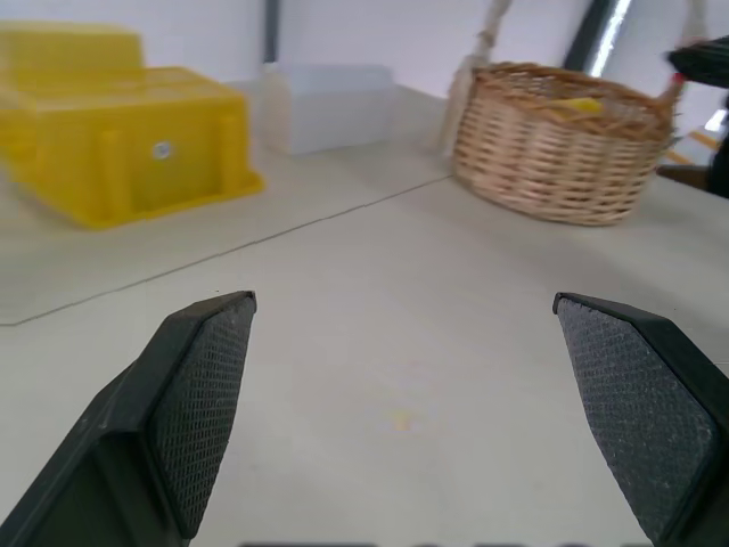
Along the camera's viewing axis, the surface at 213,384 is 3 inches out.
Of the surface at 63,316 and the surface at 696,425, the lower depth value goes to the surface at 696,425.
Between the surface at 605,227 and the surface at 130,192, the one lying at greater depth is the surface at 605,227.
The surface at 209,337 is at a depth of 3 inches.
